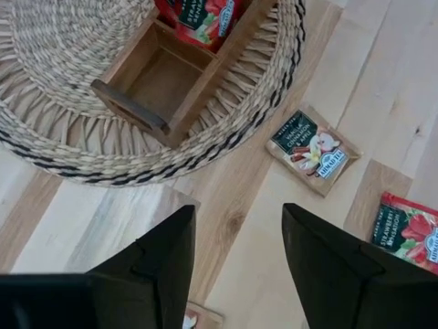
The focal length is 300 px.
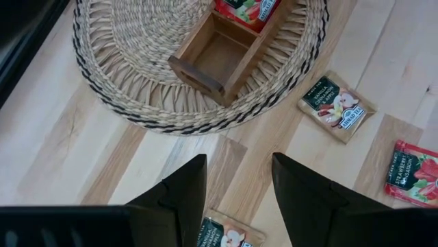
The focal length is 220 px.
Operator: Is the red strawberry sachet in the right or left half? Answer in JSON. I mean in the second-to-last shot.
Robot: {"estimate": "right"}
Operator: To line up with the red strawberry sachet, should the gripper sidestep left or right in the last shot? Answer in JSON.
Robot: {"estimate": "right"}
